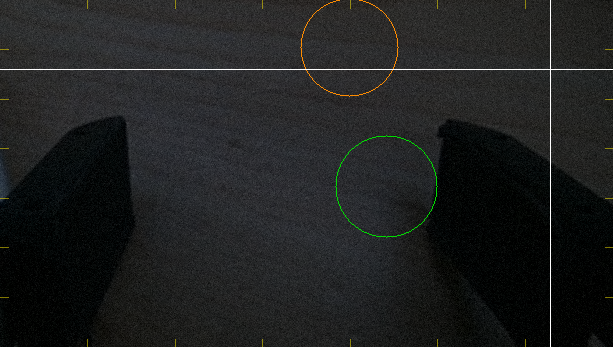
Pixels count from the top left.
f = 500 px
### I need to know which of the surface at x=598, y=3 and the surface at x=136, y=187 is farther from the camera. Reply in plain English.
Probably the surface at x=598, y=3.

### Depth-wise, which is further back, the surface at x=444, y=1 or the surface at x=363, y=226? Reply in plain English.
I think the surface at x=444, y=1.

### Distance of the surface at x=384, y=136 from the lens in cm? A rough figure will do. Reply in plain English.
Depth: 12cm.

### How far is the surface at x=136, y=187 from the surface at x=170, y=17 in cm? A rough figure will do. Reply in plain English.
Best guess: 5cm.

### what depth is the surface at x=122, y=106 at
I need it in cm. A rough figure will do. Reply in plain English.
11cm, roughly.

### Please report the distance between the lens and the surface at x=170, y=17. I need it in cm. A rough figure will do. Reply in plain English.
Roughly 13cm from the viewpoint.

